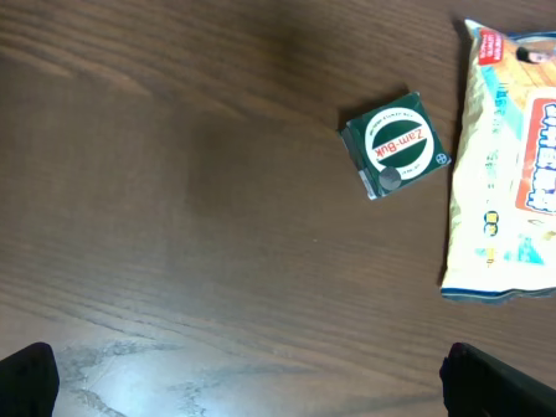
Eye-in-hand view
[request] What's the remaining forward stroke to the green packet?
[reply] 23.3 cm
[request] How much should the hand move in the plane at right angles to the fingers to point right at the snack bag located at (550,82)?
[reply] 22.0 cm right and 3.8 cm up
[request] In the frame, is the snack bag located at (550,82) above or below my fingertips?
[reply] above
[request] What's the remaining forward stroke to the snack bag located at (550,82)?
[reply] 23.5 cm
